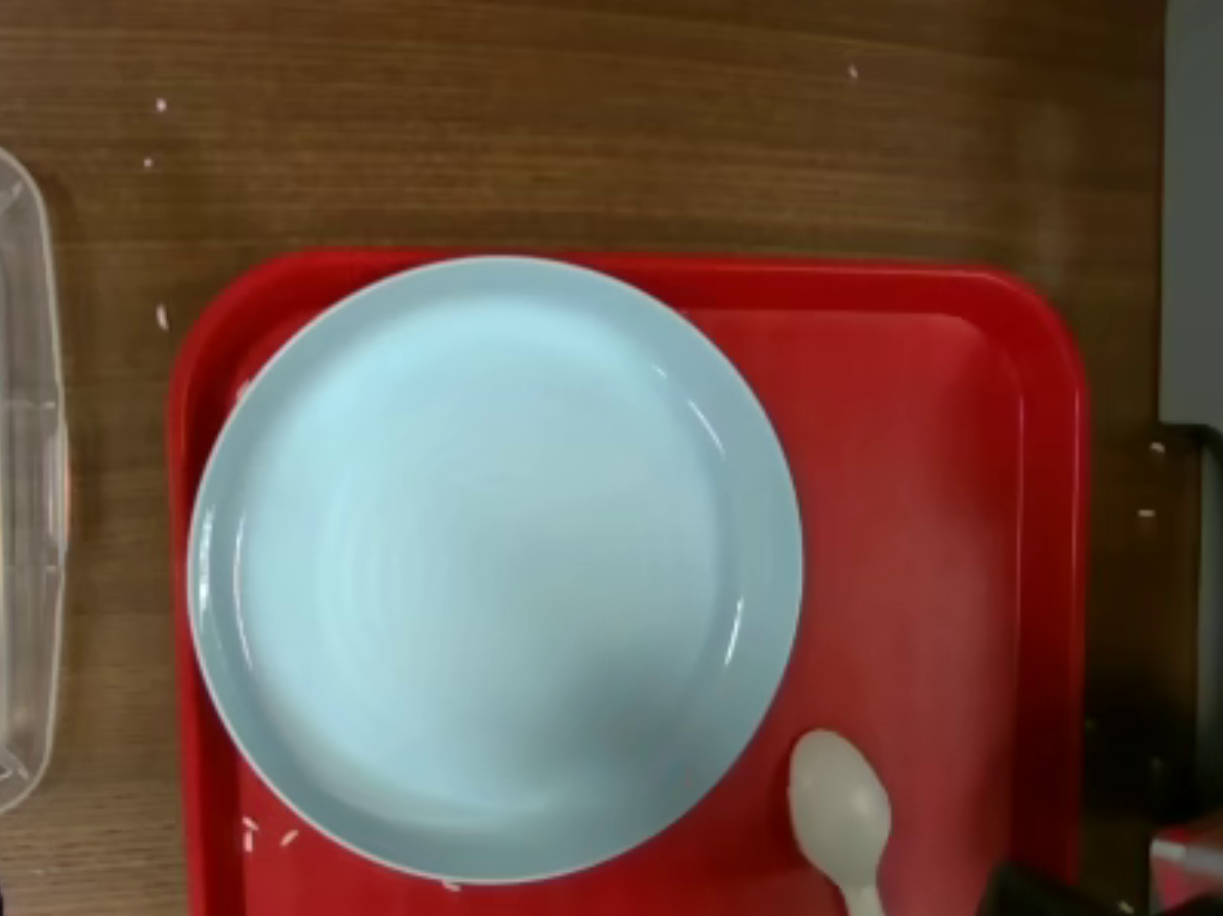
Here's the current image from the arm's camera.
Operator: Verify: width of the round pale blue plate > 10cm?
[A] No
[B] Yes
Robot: B
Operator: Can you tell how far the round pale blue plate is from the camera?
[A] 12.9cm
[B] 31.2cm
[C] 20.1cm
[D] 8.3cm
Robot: B
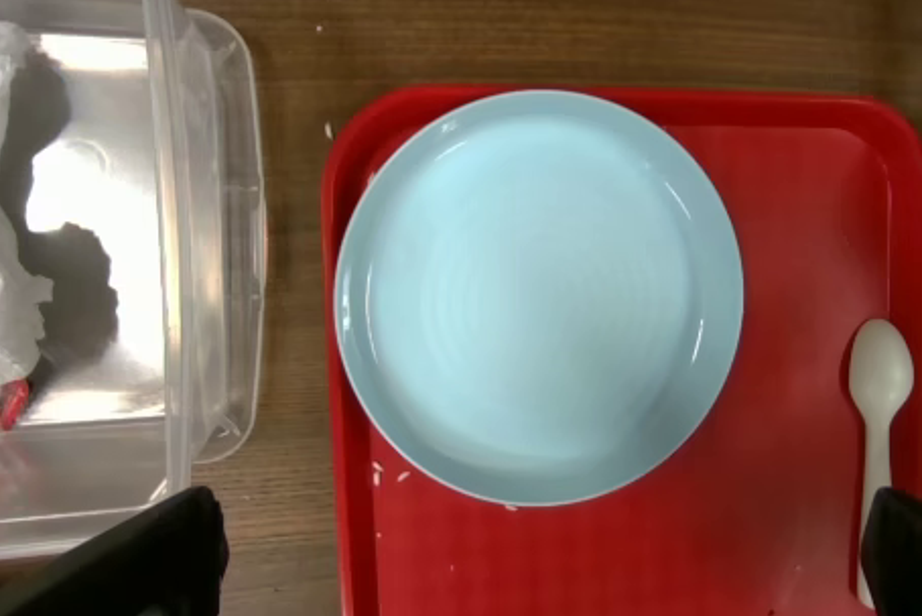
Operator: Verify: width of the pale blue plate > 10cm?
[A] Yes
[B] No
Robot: A
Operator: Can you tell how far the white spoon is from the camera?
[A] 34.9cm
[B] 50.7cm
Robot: A
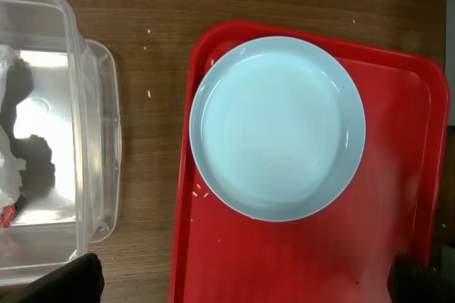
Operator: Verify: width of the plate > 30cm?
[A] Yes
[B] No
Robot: B
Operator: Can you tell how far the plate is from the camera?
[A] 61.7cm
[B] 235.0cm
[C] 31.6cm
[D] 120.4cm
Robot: C
